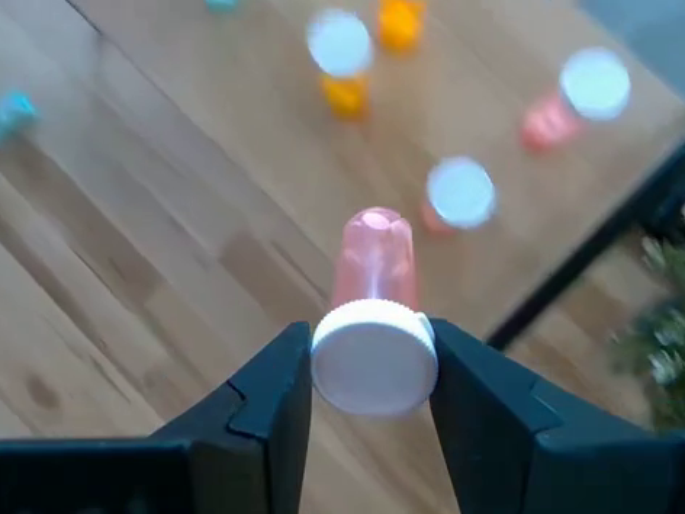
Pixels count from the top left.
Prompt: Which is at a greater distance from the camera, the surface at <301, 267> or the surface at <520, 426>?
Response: The surface at <301, 267>

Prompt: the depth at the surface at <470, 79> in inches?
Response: 10.2 inches

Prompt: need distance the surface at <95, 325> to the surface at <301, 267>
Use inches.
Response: 7.5 inches

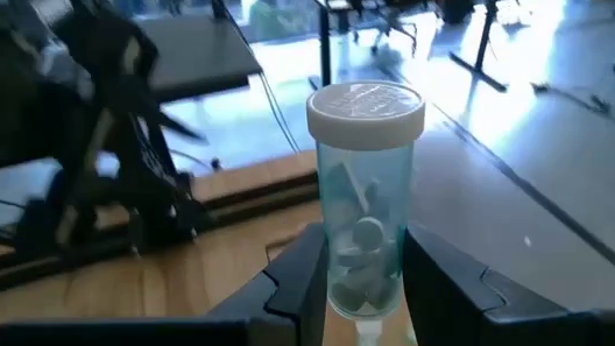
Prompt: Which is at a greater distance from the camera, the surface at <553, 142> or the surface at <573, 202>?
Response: The surface at <553, 142>

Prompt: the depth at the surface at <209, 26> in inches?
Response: 50.4 inches

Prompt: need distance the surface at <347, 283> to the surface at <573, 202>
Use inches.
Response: 88.1 inches

